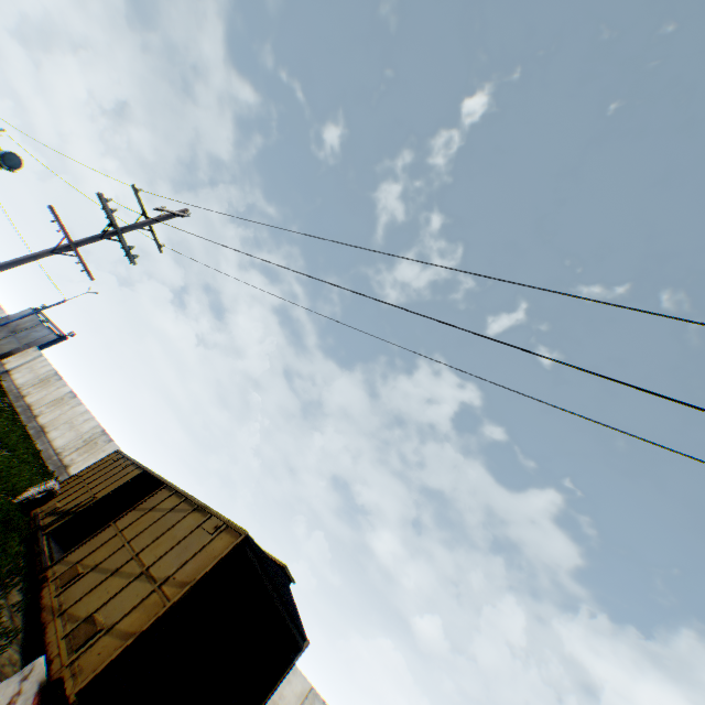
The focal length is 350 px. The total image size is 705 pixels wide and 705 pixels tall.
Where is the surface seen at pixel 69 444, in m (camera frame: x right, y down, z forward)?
(-19.45, 6.33, 24.27)

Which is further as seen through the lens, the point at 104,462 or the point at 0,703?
the point at 104,462

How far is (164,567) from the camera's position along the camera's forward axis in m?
7.25

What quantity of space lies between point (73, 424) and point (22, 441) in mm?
5314

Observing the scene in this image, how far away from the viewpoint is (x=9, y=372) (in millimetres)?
31672

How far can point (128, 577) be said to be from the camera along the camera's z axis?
739cm

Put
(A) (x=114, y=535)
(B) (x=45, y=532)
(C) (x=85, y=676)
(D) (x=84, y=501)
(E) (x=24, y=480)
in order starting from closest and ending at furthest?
(C) (x=85, y=676)
(A) (x=114, y=535)
(B) (x=45, y=532)
(D) (x=84, y=501)
(E) (x=24, y=480)

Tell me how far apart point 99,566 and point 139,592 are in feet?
7.13

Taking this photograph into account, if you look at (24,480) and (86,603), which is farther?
(24,480)

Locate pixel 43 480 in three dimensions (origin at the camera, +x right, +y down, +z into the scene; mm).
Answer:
(-15819, 6570, 18047)

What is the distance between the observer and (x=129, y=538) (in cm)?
884

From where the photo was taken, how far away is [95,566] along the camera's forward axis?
26.8 ft

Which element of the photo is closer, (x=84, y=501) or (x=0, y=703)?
(x=0, y=703)

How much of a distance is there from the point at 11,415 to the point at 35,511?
1378 cm

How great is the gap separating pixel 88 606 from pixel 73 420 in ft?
80.7

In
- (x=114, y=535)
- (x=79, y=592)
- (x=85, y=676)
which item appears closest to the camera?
(x=85, y=676)

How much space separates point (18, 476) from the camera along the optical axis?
14.8 meters

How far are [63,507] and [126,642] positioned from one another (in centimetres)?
932

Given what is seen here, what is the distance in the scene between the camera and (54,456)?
23.5m

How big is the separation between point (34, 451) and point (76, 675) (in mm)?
22254

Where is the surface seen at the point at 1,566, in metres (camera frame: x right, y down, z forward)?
(-8.64, 5.28, 8.68)

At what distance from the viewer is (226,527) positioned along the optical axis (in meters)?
7.72

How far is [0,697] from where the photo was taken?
18.6 ft
